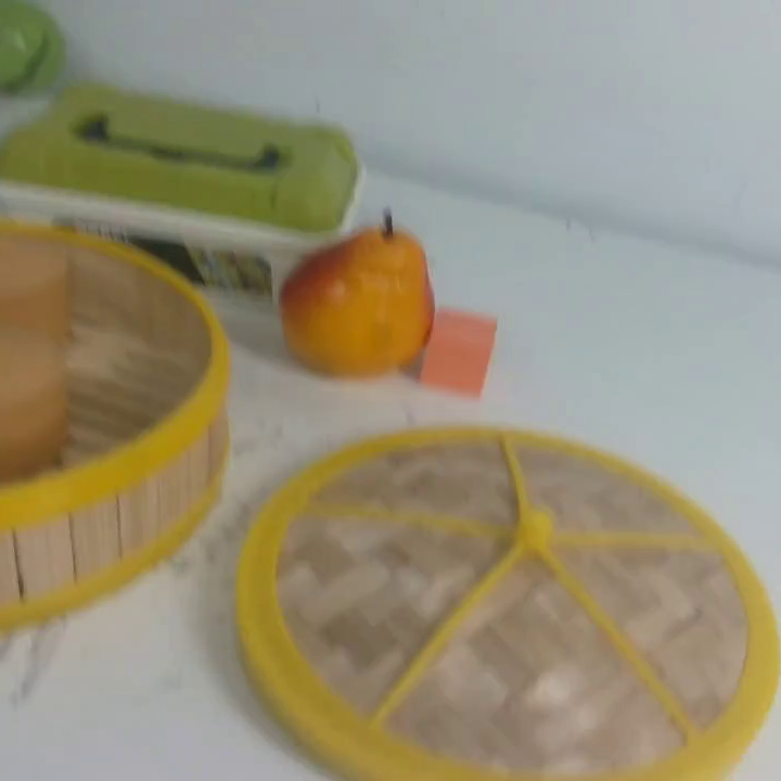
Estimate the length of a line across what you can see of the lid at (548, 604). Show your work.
Real size: about 21.8 cm
Edges: (239, 604), (768, 604)
Size in the image = 768 - 239 = 529 px
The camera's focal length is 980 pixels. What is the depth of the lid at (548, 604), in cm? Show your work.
Distance from the camera = focal length * real size / size in the image = 980 * 21.8 / 529 = 40.4 cm
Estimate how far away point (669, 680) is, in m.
0.371
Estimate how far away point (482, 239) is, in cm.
72.6
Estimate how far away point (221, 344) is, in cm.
43.7
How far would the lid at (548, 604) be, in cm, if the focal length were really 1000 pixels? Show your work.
Distance from the camera = focal length * real size / size in the image = 1000 * 21.8 / 529 = 41.2 cm
